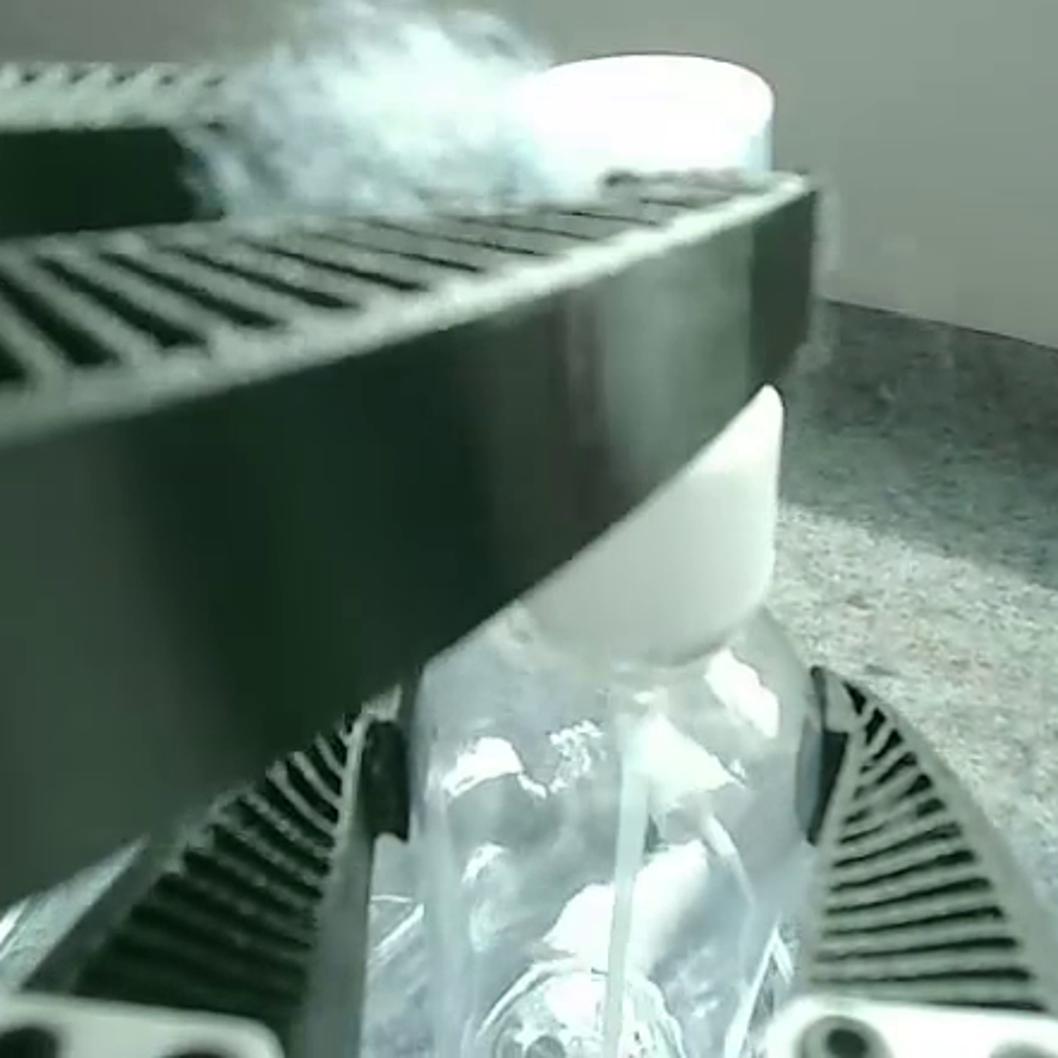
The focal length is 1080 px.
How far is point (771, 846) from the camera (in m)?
0.11
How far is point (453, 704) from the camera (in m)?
0.11
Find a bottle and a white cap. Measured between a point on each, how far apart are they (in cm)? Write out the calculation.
Bottle: at (616, 736), depth ≈ 10.8 cm
White cap: at (669, 585), depth ≈ 9.9 cm
Gap in the image plane ≈ 1.6 cm
Depth gap = 10.8 − 9.9 = 0.9 cm
Total distance = √(gap in the image plane² + depth gap²) = √(1.6² + 0.9²) = 1.8 cm
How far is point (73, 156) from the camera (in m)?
0.09
